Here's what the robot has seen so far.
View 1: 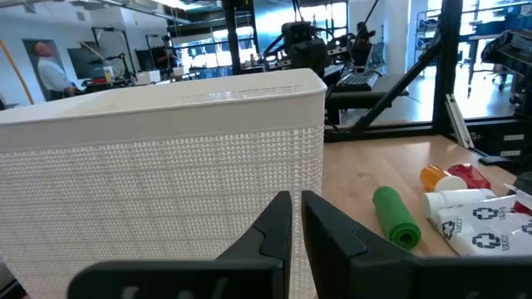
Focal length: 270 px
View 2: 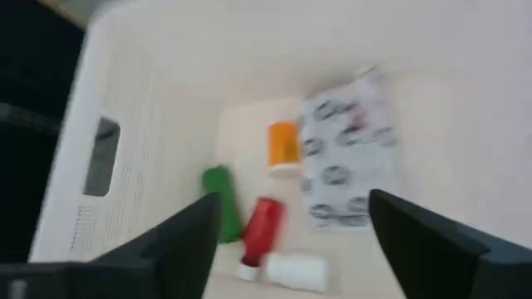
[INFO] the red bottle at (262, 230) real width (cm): 3.9
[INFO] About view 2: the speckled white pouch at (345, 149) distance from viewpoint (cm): 29.5
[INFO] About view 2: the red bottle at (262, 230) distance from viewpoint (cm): 33.0
